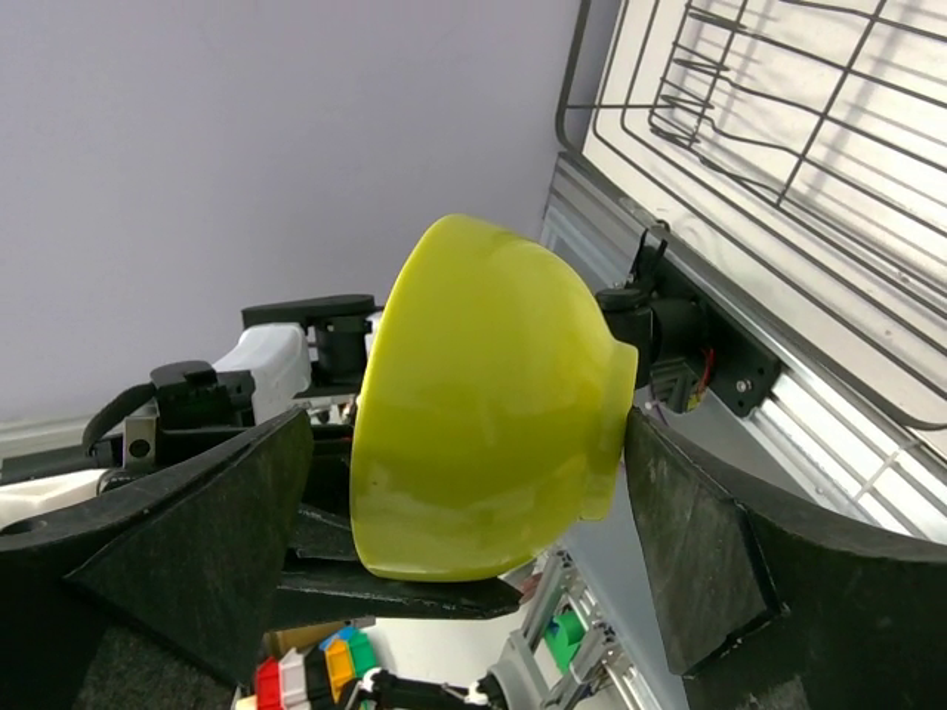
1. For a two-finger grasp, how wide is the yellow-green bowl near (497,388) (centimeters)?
My estimate is 6.6 cm.
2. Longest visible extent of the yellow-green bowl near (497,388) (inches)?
Roughly 3.6 in at its longest.
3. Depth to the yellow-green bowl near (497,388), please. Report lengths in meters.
I'd estimate 0.132 m.
